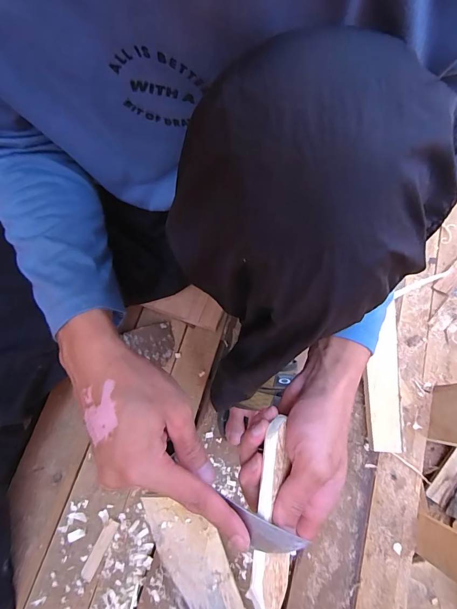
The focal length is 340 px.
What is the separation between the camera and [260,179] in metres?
0.133

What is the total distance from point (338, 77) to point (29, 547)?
2.204 ft

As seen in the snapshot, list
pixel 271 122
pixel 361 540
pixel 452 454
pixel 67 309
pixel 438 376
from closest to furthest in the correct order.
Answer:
1. pixel 271 122
2. pixel 67 309
3. pixel 361 540
4. pixel 438 376
5. pixel 452 454

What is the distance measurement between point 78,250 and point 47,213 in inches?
1.77

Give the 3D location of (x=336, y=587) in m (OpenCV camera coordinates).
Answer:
(0.152, 0.401, 0.478)

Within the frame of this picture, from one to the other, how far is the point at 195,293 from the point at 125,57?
0.391 metres

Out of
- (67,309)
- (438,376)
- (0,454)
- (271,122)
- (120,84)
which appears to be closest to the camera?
(271,122)

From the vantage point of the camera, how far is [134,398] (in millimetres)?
238

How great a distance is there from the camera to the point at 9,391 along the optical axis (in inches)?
15.36

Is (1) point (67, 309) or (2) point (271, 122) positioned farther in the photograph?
(1) point (67, 309)

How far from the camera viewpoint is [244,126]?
0.424ft

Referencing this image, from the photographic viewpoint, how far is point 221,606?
462mm

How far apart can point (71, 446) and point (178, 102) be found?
0.527 meters

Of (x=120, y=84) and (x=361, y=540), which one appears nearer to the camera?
(x=120, y=84)

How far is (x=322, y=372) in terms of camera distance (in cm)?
28.7

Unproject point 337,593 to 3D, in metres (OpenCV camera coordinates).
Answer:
(0.153, 0.408, 0.477)

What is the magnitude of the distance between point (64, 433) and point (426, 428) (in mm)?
588

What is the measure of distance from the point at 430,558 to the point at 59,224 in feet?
2.054

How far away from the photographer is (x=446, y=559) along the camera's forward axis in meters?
0.434

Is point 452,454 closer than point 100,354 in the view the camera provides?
No

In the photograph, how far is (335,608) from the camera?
0.471 metres

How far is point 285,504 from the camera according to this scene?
0.246 metres

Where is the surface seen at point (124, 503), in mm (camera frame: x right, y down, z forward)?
(-160, 305, 518)
